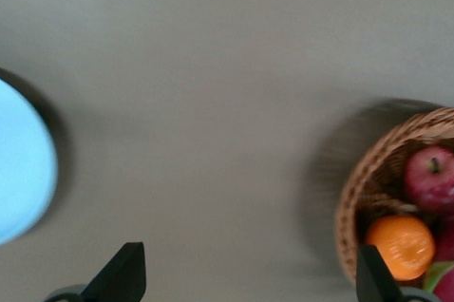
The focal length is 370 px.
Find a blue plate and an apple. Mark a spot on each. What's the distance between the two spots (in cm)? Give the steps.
Blue plate: at (11, 160), depth ≈ 38.7 cm
Apple: at (438, 179), depth ≈ 38.2 cm
Offset in the image plane ≈ 44.9 cm
Depth offset = 38.7 - 38.2 = 0.5 cm
Straight-line distance = √(offset in the image plane² + depth offset²) = √(44.9² + 0.5²) = 44.9 cm
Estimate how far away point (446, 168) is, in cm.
38.2
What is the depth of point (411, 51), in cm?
42.2
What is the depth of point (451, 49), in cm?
42.8
